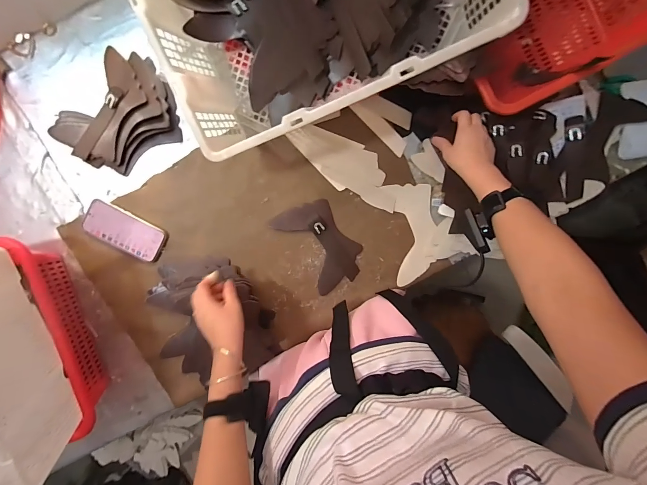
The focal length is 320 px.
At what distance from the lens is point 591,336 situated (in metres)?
0.286

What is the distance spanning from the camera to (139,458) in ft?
4.194

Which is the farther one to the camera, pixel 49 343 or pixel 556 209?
pixel 556 209

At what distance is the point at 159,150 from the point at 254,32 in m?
0.301

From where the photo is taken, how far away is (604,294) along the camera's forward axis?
31.0 cm

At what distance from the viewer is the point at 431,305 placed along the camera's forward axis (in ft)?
3.378

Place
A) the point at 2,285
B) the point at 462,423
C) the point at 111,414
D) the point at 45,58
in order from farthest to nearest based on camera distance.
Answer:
the point at 111,414
the point at 45,58
the point at 2,285
the point at 462,423

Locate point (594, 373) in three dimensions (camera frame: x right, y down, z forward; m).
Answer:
(0.229, 0.111, 0.267)

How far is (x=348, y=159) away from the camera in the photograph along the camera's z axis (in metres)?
0.653

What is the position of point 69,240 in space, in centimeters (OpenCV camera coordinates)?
(-52.7, -0.5, 65.4)

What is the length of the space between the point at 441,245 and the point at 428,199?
0.102m

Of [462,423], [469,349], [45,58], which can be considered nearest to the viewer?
[462,423]

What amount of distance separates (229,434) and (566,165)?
774 mm

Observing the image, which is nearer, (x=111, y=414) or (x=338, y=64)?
(x=338, y=64)

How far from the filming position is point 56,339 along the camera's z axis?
1.826ft

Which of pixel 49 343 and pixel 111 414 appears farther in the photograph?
pixel 111 414

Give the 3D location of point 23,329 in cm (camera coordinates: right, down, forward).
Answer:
(-48.4, 14.0, 50.9)

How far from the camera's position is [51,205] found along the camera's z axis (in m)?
0.643

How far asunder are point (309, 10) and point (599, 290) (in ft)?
1.852

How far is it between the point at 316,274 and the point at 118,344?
0.455m

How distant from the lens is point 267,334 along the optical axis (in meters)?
0.649

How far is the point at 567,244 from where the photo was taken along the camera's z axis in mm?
361

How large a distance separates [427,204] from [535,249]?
12.36 inches
